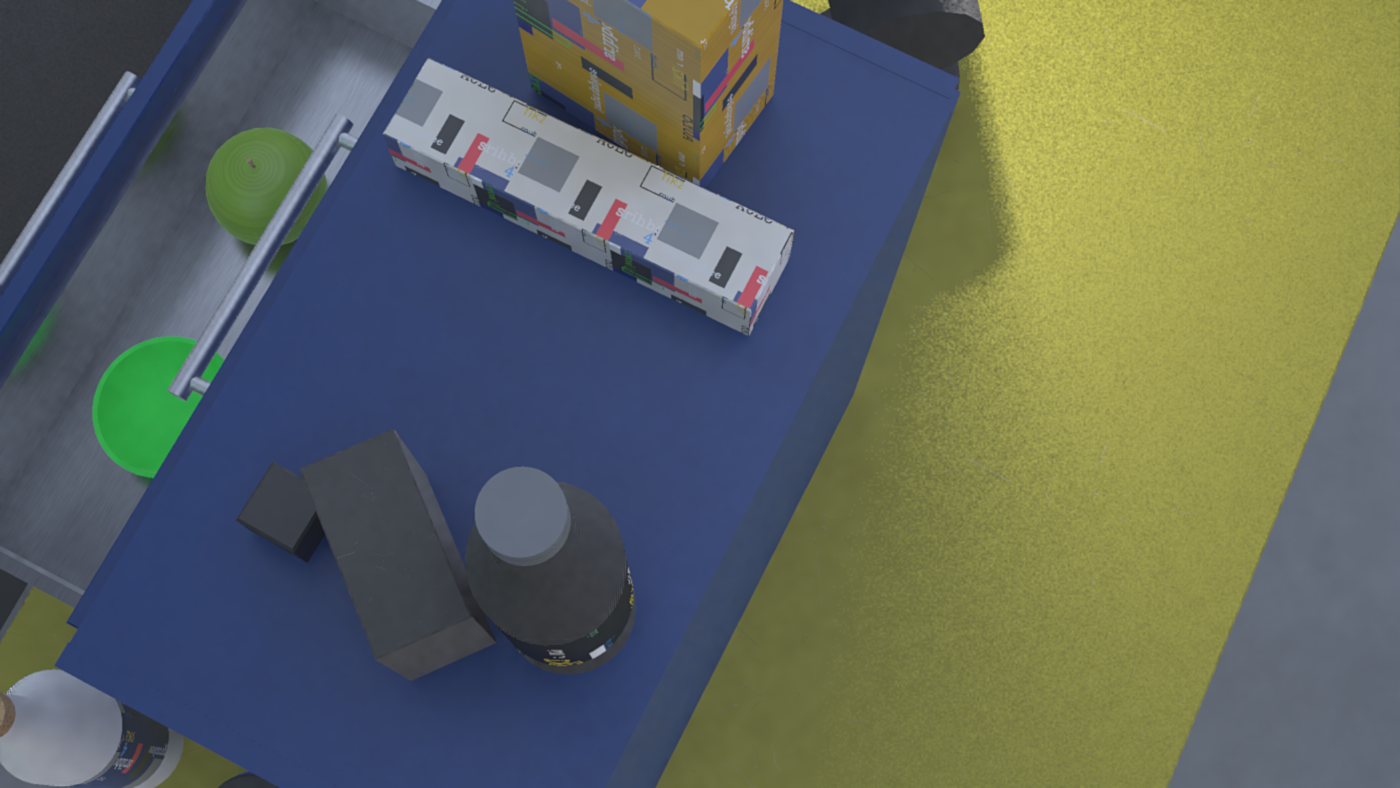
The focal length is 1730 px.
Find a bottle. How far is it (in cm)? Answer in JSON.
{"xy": [550, 571], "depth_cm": 59.4}
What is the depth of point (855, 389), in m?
1.40
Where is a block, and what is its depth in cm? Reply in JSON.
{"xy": [283, 513], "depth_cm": 76.4}
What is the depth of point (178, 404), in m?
1.04
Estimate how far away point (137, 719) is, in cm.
123.3
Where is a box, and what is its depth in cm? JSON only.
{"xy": [396, 556], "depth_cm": 69.9}
